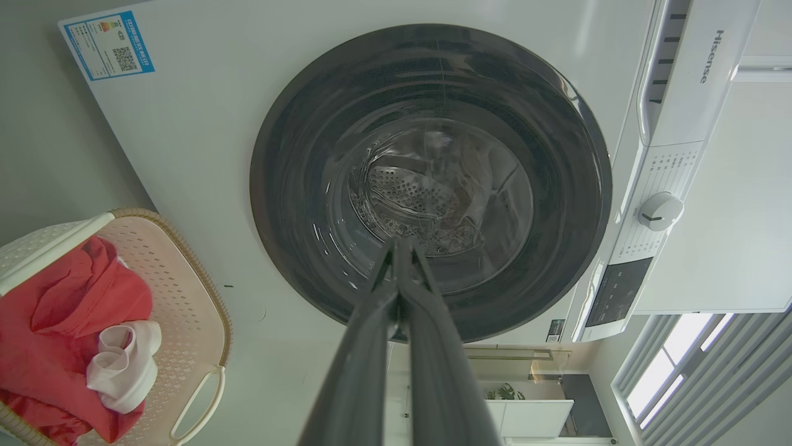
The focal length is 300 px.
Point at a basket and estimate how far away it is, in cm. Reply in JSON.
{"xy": [155, 254], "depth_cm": 39.0}
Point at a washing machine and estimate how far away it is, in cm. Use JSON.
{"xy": [485, 127], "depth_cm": 35.3}
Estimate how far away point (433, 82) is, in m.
0.312
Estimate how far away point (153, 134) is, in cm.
39.5
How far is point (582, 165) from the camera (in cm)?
33.6
